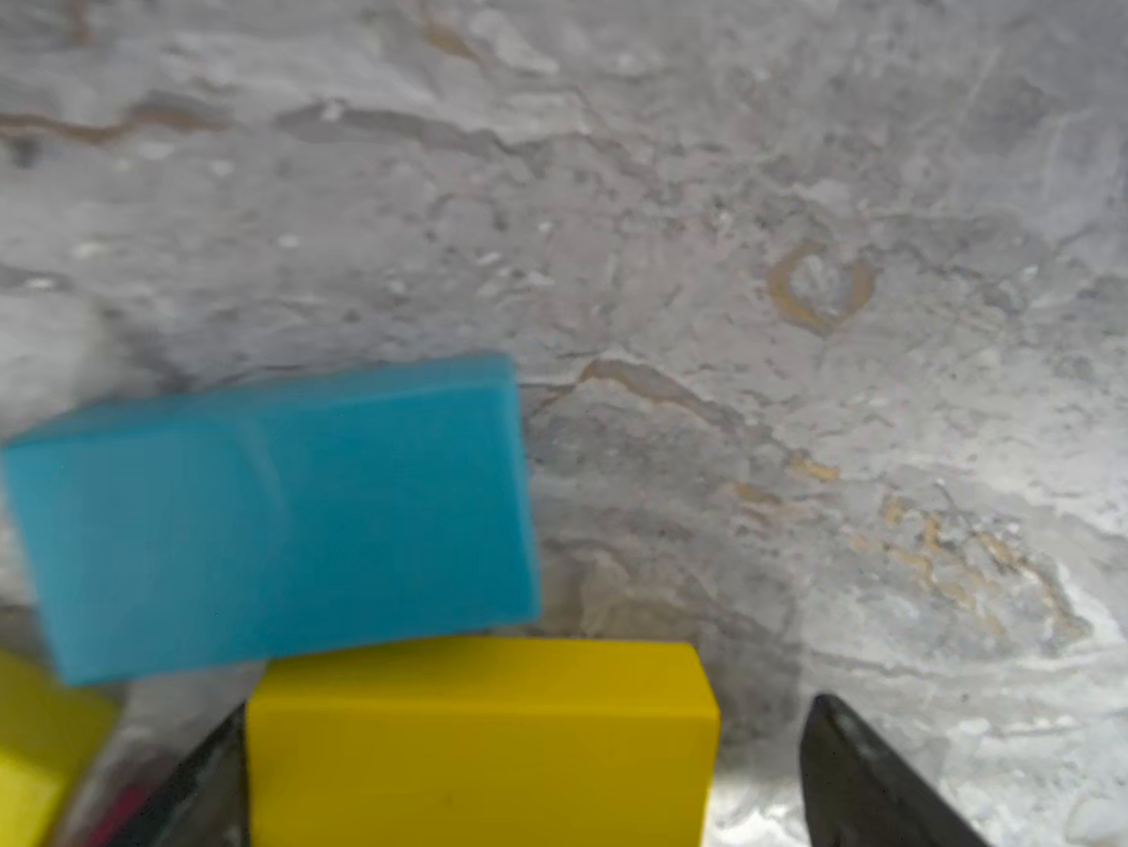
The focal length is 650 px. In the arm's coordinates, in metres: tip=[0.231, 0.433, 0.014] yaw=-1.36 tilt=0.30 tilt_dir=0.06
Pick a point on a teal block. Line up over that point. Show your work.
Teal block: pixel (270, 513)
Going straight down, the gripper lands at: (550, 715)
Error right in the image ≈ -0.034 m
Error up in the image ≈ 0.037 m
Image right, in the arm's axes = (cos(yaw), sin(yaw)) = (cos(-1.36), sin(-1.36)) = (0.209, -0.978)
Image up, in the arm's axes = (-sin(yaw), cos(yaw)) = (0.978, 0.209)
Move = error right * image right + error up * image up = -0.034 * (0.209, -0.978) + 0.037 * (0.978, 0.209) = (0.029, 0.041) m
Target = tip + move = (0.231, 0.433) + (0.029, 0.041) = (0.260, 0.474) m
Length of the move = sqrt(0.029^2 + 0.041^2) = 0.050 m
Lined up before moving (within 0.02 m)? 0.050 >= 0.02, so no
